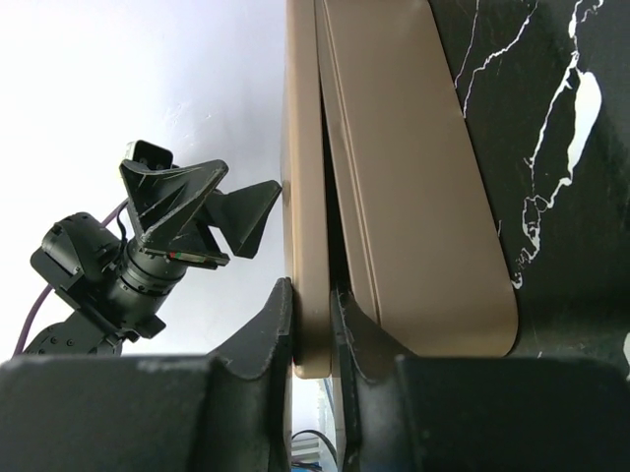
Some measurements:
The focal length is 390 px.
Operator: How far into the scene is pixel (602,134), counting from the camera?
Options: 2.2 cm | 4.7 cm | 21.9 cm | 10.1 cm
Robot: 10.1 cm
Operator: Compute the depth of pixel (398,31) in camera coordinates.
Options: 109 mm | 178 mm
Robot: 178 mm
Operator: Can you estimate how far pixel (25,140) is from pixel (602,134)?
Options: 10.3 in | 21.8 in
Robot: 21.8 in
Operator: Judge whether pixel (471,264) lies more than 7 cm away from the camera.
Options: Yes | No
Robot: Yes
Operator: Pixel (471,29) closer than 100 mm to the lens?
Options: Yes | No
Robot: No
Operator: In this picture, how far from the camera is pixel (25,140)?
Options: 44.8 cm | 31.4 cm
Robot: 44.8 cm
